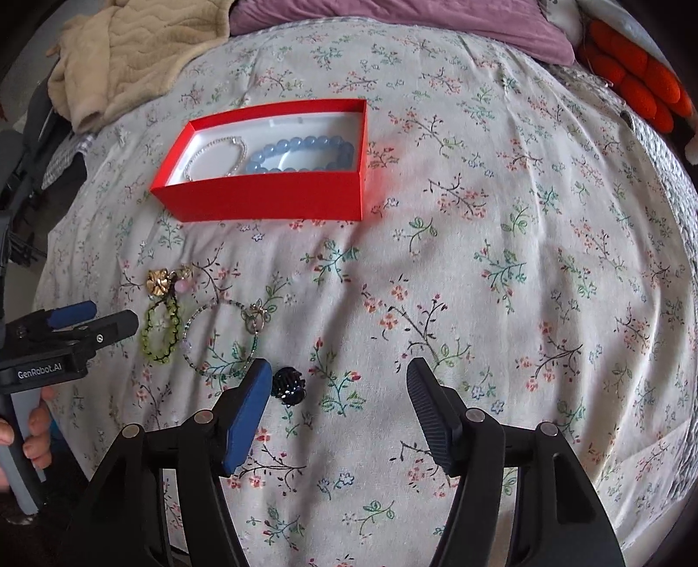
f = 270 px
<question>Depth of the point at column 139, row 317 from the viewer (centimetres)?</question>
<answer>approximately 18.9cm</answer>
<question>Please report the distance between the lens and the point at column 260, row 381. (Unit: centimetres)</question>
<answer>approximately 9.8cm</answer>
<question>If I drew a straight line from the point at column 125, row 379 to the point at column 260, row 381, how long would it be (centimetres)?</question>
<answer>approximately 18.4cm</answer>
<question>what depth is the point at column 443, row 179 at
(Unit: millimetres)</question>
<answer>approximately 214mm</answer>
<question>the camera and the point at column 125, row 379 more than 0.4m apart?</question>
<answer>no</answer>
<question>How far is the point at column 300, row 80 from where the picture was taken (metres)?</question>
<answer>approximately 0.278m</answer>
